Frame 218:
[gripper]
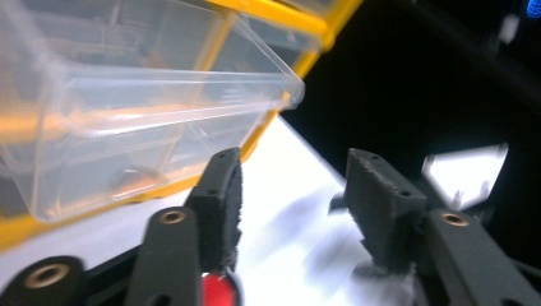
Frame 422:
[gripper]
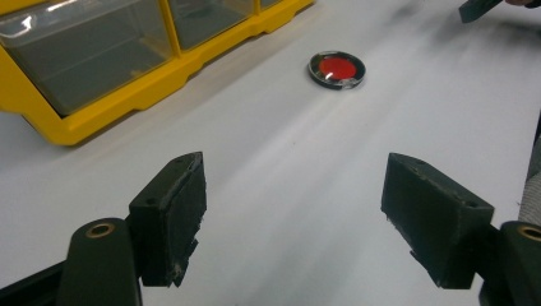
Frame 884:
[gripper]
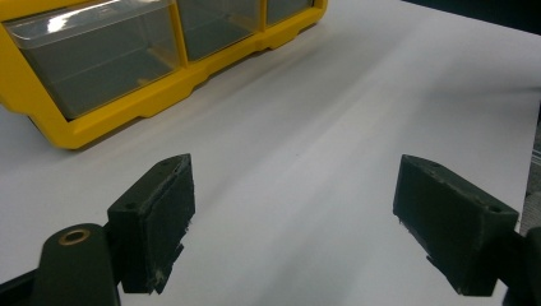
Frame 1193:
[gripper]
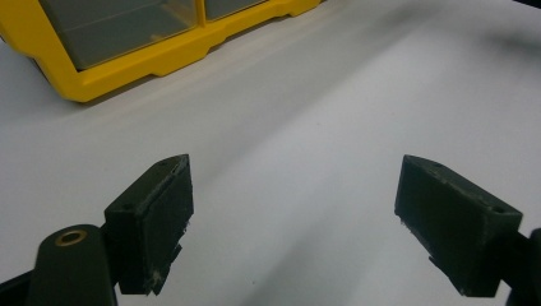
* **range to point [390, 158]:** 22 cm.
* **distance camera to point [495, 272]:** 7 cm.
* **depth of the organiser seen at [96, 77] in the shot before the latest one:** 22 cm.
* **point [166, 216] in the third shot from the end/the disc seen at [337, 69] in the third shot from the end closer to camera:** Point [166, 216] in the third shot from the end.
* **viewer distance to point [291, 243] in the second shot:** 19 cm.
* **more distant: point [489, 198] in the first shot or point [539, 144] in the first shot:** Point [539, 144] in the first shot.
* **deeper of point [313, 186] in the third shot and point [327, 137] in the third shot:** Point [327, 137] in the third shot.
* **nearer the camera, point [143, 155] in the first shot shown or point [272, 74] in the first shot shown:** Point [143, 155] in the first shot shown.
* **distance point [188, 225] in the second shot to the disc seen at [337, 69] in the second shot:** 26 cm.
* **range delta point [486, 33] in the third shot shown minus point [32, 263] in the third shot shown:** 27 cm.
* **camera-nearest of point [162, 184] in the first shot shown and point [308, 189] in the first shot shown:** Point [162, 184] in the first shot shown.
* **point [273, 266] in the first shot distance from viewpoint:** 30 cm.
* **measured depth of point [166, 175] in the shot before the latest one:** 8 cm.
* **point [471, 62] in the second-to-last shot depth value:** 38 cm.
